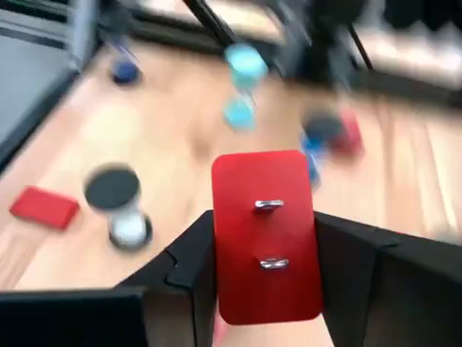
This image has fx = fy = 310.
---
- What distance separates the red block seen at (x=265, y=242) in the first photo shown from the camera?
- ~3.4 inches
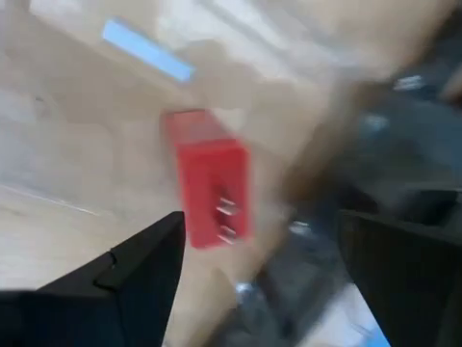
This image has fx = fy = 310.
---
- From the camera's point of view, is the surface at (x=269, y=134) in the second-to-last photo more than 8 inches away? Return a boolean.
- true
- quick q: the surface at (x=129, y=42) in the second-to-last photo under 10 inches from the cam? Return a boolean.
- false
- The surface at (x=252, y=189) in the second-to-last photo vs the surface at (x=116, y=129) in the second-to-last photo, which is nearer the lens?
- the surface at (x=252, y=189) in the second-to-last photo
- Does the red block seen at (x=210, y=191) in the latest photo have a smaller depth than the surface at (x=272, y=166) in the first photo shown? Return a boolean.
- false
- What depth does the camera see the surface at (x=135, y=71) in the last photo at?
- ~6.1 inches
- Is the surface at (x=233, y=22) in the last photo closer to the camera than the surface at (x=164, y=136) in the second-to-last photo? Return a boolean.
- true
